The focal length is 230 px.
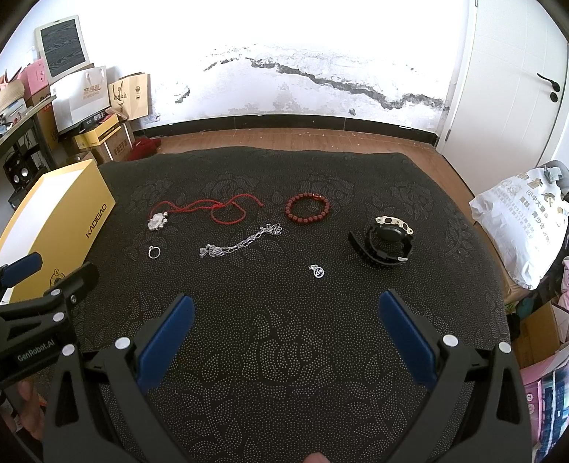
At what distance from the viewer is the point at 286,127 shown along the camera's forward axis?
1.503 m

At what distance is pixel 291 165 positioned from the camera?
0.410 meters

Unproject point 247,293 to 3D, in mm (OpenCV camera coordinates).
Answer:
(-42, 71, 249)

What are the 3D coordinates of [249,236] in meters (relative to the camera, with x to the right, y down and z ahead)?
(-0.048, 0.007, 0.302)

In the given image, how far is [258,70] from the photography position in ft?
3.904

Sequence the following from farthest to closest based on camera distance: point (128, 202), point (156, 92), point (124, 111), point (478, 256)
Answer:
point (156, 92) → point (124, 111) → point (128, 202) → point (478, 256)

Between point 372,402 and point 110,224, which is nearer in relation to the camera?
point 372,402

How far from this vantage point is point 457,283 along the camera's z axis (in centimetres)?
24.5

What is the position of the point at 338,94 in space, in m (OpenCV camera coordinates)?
(0.365, -0.933, 1.304)

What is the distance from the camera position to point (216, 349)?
20.4 centimetres

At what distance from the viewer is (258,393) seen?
0.577 ft

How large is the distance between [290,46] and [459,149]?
134.2 centimetres

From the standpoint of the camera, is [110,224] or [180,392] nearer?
[180,392]

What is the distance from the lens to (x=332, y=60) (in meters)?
1.125

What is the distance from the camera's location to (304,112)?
1.417 meters

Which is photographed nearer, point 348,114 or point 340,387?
point 340,387

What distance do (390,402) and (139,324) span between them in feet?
0.964

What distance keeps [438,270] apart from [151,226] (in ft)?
1.410

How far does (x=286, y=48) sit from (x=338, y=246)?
1.406 m

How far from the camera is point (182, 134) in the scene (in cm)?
150.5

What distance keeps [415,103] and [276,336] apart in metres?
1.780

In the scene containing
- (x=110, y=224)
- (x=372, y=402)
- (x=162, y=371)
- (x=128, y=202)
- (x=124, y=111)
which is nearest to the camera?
(x=162, y=371)

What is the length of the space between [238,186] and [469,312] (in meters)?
0.409
